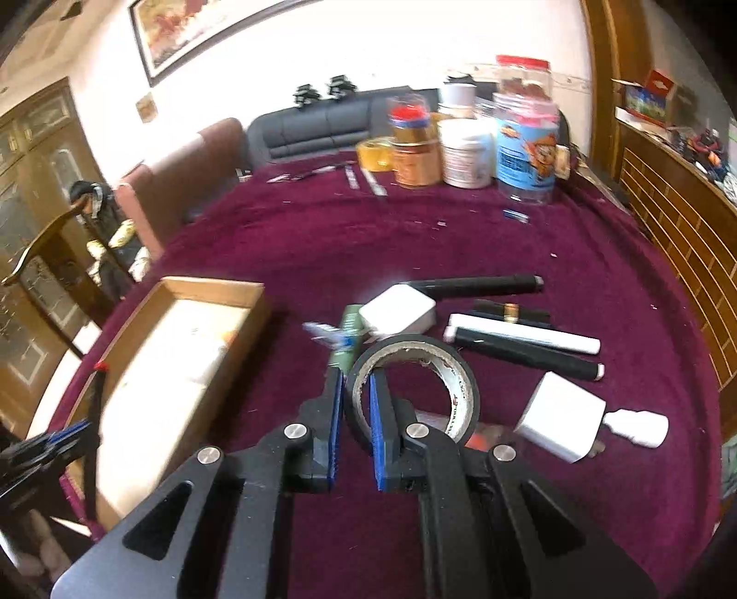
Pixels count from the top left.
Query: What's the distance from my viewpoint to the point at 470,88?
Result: About 37.4 centimeters
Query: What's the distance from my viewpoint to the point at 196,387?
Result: About 24.5 centimeters
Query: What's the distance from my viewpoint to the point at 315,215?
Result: About 43.7 centimeters
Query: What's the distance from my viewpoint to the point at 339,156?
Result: About 64.0 centimeters
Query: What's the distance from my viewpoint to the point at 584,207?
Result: About 30.1 centimeters
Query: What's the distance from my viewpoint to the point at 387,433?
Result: About 7.7 centimeters
